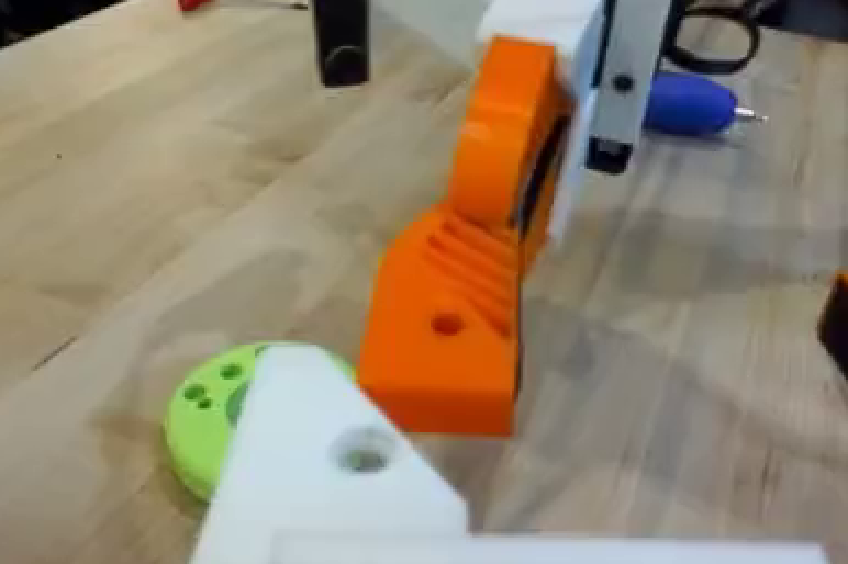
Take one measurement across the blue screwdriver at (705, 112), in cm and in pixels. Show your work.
Real size ≈ 4.2 cm
Edge pixels: (702, 136), (711, 82)
Size in pixels = √((711 - 702)² + (136 - 82)²) = 55 px
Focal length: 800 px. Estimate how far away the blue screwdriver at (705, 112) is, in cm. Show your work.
Depth = focal length × real size / size in pixels = 800 × 4.2 / 55 = 61.1 cm
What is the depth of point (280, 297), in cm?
44.6
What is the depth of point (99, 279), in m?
0.447
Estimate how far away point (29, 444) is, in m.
0.352
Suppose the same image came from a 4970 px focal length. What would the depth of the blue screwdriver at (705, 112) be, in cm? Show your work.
Depth = focal length × real size / size in pixels = 4970 × 4.2 / 55 = 379.5 cm
